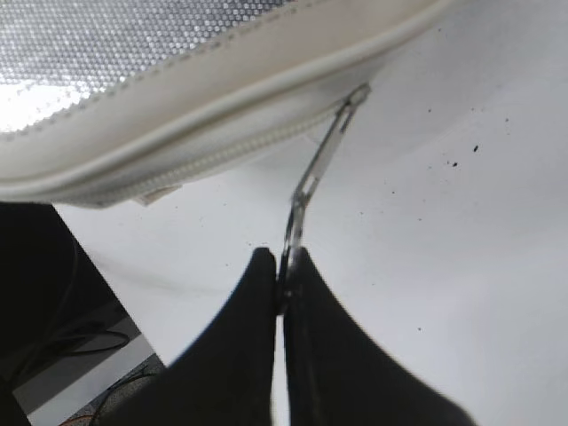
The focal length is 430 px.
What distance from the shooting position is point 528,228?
211 millimetres

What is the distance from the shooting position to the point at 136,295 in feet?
0.80

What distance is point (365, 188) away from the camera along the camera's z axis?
0.712 ft

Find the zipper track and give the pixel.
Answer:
(222, 151)

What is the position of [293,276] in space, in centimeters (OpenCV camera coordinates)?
(0.2, 1.9, 10.2)

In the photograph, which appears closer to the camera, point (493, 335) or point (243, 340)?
point (243, 340)

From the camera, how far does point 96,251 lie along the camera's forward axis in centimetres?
24.1

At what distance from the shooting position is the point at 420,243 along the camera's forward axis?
8.62 inches

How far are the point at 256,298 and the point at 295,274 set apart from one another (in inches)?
0.53

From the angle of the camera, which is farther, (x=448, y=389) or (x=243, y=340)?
(x=448, y=389)

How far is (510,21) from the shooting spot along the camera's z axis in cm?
19.5

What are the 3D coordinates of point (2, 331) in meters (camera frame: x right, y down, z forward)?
(-0.260, 0.123, 0.402)

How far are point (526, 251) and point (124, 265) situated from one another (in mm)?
208

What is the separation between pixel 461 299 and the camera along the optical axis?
0.22 m

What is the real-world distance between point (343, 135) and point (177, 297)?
126mm

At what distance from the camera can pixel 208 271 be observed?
0.24 meters
